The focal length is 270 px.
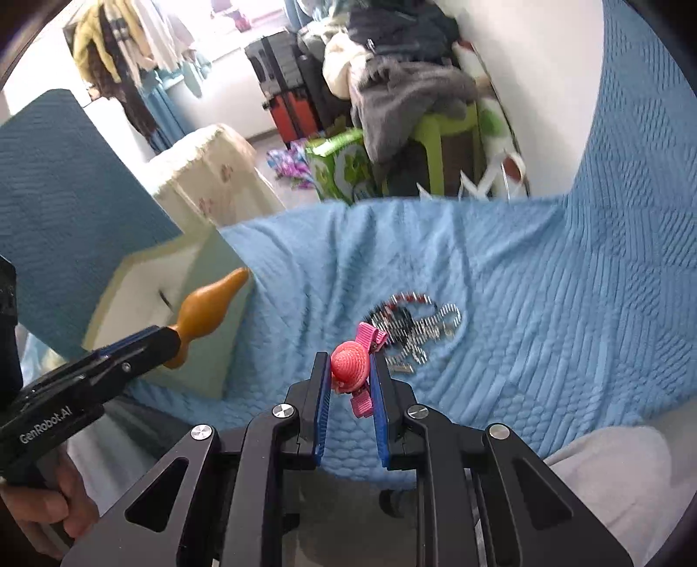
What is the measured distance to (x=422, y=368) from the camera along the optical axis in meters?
0.236

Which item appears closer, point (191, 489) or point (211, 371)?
point (191, 489)

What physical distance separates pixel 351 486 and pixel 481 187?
76.0cm

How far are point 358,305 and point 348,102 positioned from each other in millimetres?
1277

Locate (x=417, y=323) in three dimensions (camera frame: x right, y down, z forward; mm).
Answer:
(72, 32, 261)

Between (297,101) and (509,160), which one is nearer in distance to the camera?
(509,160)

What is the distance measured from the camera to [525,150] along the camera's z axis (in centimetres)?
52.0

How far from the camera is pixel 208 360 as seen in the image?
0.833ft

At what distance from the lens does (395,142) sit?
57.5 centimetres

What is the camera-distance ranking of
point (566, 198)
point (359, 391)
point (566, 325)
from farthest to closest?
point (566, 198) → point (566, 325) → point (359, 391)

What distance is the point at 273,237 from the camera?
0.403m

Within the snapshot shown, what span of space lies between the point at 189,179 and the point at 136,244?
25.4cm

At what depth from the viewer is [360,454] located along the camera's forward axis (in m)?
0.202

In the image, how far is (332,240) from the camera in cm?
35.3

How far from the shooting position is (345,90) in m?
0.920

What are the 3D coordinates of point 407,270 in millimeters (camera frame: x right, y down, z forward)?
(71, -24, 303)

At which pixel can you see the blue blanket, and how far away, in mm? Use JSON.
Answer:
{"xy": [501, 271], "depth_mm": 275}

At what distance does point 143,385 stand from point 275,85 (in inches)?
60.88
